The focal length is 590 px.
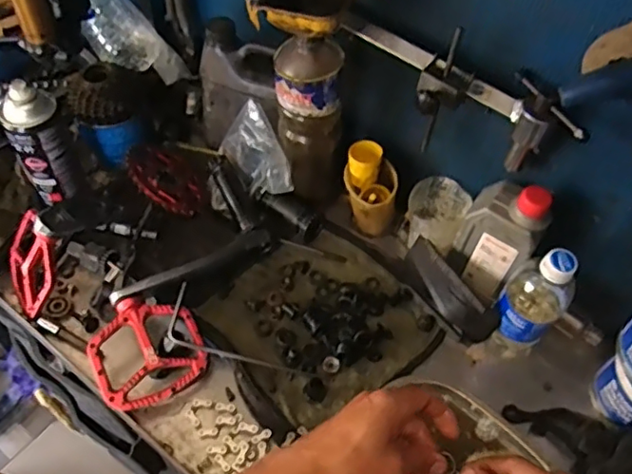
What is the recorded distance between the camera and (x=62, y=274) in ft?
2.360

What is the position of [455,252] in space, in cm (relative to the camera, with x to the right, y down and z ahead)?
(16.3, 1.8, 68.7)

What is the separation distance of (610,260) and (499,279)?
0.436 feet

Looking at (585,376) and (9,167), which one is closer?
(585,376)

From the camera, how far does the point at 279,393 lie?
637 millimetres

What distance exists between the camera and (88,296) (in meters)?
0.712

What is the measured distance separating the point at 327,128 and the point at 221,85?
0.154m

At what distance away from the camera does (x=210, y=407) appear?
0.627 metres

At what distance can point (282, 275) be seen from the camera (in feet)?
2.384

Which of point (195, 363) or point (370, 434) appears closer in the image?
point (370, 434)

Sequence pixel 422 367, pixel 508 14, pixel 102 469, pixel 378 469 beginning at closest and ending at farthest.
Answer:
pixel 378 469, pixel 508 14, pixel 422 367, pixel 102 469

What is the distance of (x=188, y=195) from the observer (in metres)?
0.782

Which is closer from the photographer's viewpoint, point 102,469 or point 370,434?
point 370,434

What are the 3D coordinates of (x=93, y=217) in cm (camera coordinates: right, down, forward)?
(-26.2, -2.4, 69.2)

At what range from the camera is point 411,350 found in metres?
0.677

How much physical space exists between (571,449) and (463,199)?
29.5 cm

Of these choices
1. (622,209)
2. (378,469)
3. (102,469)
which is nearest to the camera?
(378,469)

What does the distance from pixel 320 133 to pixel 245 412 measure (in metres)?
0.323

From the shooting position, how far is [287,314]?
690 millimetres

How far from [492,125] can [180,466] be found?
1.542ft

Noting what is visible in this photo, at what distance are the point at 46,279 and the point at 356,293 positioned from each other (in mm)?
352

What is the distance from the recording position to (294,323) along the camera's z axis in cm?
68.7

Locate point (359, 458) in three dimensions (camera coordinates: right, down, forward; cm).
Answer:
(3.3, 16.9, 44.8)
